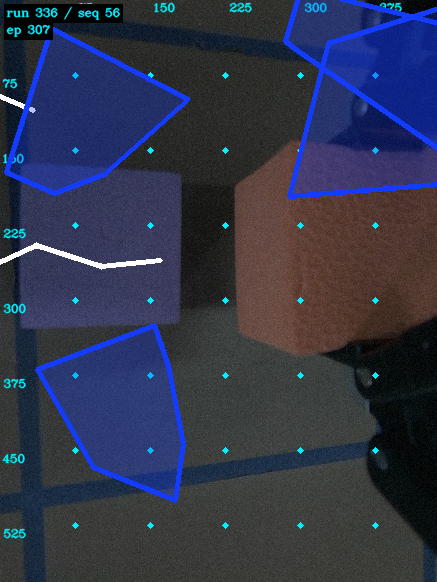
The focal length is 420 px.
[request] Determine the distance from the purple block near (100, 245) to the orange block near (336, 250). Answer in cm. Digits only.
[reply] 8.3
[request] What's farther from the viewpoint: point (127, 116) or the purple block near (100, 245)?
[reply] point (127, 116)
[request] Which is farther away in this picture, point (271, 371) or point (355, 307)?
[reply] point (271, 371)
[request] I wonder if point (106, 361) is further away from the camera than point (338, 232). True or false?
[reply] true
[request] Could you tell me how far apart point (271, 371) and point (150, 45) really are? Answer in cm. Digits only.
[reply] 18.3
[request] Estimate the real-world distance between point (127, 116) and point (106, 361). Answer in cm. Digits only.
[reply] 12.5
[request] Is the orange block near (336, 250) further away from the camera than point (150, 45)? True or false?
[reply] false
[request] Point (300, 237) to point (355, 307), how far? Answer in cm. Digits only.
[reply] 2.6
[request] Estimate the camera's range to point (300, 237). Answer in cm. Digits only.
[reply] 11.6
